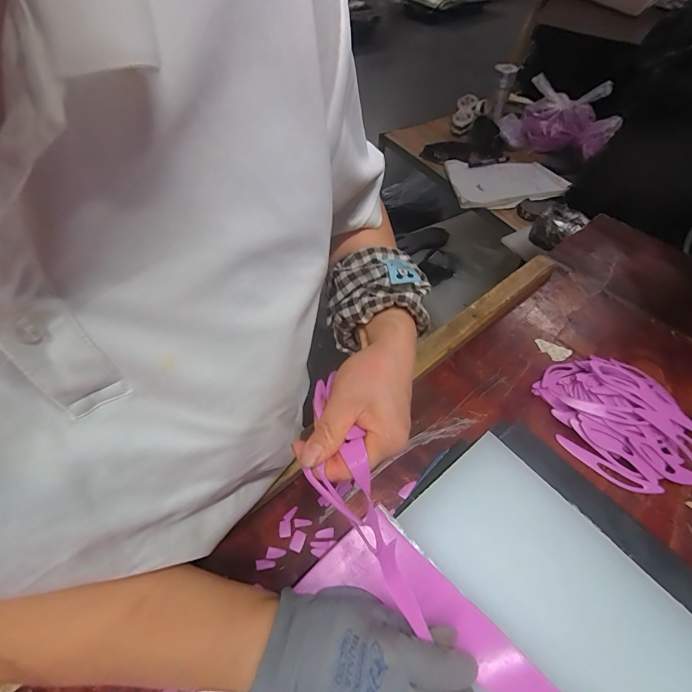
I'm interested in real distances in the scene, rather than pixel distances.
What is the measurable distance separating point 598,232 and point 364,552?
65.4cm

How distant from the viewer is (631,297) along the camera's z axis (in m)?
0.543

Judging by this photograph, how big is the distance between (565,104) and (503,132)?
7.94 inches

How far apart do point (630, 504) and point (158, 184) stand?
1.566 ft

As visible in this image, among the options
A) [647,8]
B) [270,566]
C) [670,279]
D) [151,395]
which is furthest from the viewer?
[647,8]

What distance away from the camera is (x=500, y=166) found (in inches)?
45.22

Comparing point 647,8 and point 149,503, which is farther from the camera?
point 647,8

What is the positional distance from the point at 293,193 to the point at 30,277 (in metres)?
0.116

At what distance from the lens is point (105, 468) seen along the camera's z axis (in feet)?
0.586

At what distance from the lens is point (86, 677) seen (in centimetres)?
21.8

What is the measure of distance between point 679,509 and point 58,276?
20.92 inches

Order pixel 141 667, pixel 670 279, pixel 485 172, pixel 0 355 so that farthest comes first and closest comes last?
pixel 485 172 → pixel 670 279 → pixel 141 667 → pixel 0 355

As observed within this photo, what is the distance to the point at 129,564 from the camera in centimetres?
21.2

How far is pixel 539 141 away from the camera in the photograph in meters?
1.180

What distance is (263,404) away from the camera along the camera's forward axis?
0.709 ft

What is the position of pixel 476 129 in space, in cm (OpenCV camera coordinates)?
(44.0, -72.8, 124.2)

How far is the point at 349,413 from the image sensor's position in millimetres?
247

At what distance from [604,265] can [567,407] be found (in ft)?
0.994

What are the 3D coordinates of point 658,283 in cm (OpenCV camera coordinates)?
(47.5, -9.6, 56.3)

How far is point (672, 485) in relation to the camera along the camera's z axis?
377 mm

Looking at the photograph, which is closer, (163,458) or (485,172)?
(163,458)

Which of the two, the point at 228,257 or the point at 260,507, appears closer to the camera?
the point at 228,257

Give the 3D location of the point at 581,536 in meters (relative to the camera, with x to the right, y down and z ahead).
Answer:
(0.211, 0.171, 0.332)
